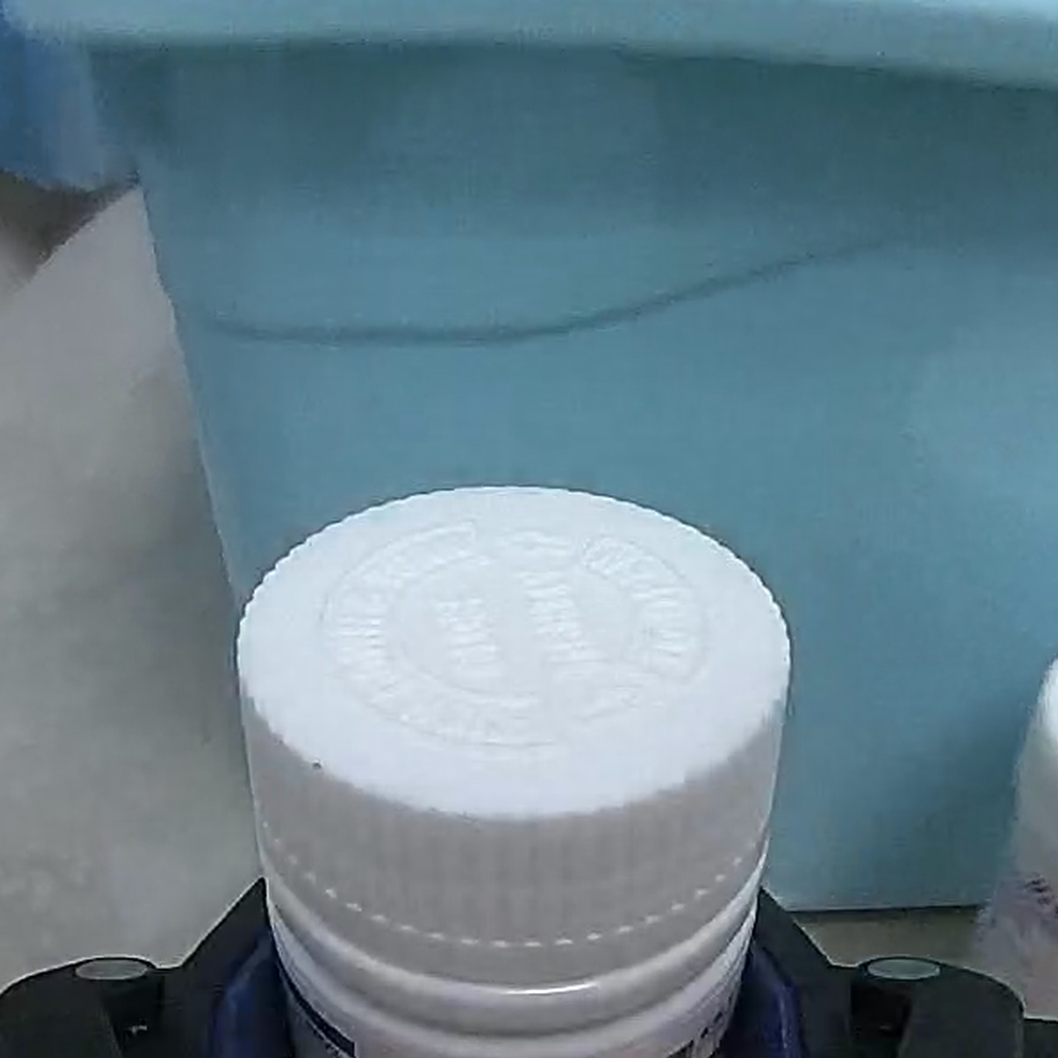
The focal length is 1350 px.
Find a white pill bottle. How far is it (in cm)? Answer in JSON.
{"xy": [505, 704], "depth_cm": 10.0}
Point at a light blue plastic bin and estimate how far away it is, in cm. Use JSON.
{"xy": [1033, 267], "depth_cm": 16.0}
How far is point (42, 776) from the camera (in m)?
0.279
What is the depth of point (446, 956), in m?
0.100
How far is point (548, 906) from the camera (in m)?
0.097
